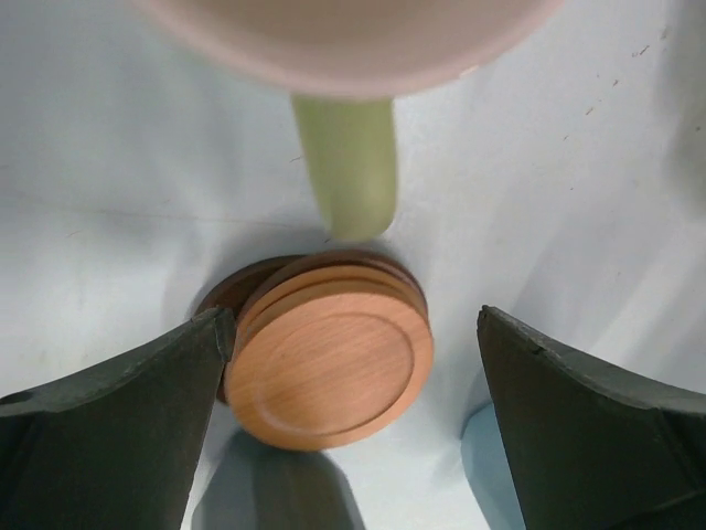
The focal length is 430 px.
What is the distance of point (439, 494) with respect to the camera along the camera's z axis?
321 mm

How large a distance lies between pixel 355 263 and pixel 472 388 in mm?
136

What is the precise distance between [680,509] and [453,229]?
0.150m

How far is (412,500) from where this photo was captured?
0.315 meters

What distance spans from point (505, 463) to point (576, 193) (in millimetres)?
152

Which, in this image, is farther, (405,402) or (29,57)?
(405,402)

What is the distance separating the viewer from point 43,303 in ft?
0.530

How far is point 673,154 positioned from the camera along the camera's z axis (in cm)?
21.9

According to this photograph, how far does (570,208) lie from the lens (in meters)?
0.216

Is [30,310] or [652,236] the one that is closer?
[30,310]

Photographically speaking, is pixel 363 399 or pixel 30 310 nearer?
pixel 30 310

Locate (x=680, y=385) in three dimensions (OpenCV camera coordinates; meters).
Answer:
(0.265, 0.096, 0.350)

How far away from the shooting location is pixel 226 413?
8.53 inches

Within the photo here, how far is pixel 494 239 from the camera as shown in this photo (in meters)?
0.212

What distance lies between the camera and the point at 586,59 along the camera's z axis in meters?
0.178

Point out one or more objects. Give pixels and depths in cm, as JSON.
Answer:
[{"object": "yellow-green mug", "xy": [348, 166], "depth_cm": 8.1}]

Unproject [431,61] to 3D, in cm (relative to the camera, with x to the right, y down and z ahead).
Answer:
(1.1, -2.9, 6.1)

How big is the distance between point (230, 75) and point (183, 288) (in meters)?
0.084
